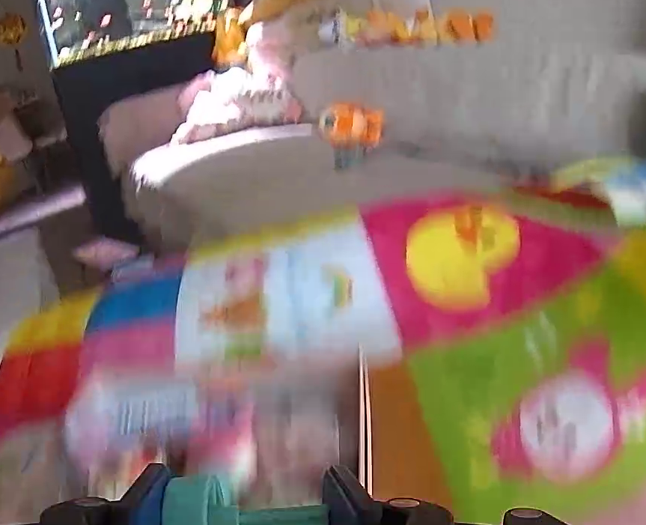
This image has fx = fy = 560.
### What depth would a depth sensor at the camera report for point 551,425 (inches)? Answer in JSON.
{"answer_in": 13.8}

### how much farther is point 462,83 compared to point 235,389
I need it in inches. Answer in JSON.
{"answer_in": 36.7}

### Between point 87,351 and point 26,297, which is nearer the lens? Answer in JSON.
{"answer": "point 87,351"}

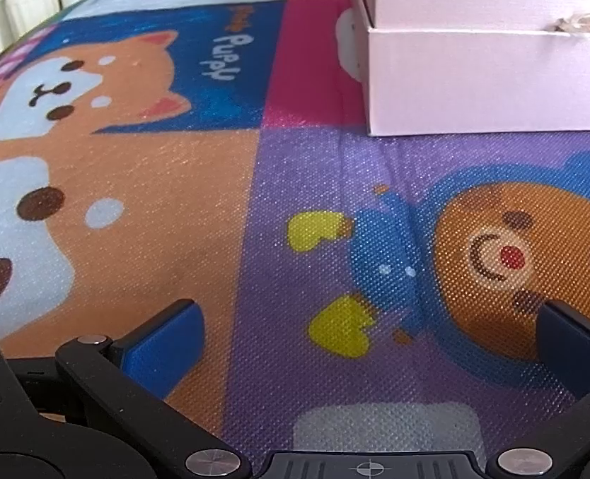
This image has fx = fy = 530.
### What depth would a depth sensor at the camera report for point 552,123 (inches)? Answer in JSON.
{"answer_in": 8.6}

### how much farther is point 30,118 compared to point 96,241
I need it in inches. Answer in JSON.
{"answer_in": 2.9}

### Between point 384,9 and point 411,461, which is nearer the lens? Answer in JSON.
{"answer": "point 411,461"}

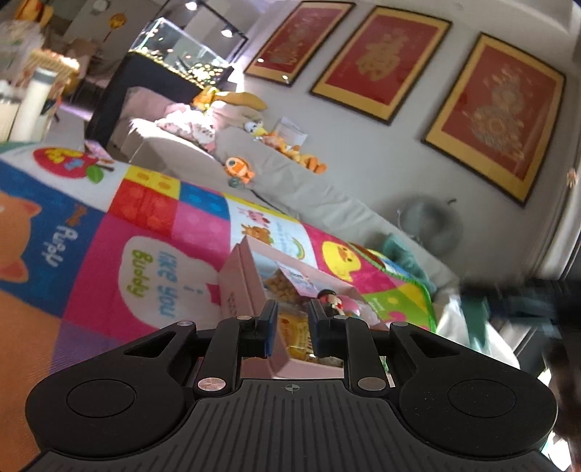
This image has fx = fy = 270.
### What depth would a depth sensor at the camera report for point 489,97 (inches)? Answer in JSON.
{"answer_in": 43.9}

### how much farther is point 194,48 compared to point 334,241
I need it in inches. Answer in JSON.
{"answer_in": 49.6}

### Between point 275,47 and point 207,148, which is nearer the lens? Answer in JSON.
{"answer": "point 207,148"}

